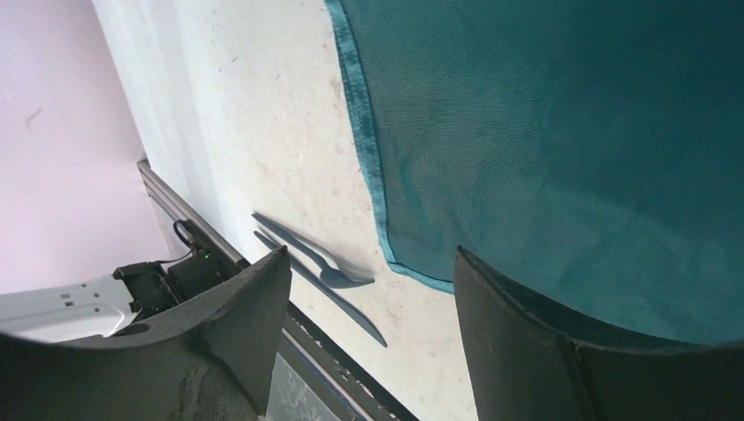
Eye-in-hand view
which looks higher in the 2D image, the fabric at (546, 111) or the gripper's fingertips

the fabric at (546, 111)

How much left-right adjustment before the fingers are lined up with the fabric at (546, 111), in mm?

67 right

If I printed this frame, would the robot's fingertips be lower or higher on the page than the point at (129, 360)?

higher

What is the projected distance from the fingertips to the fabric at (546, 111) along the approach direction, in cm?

4.0

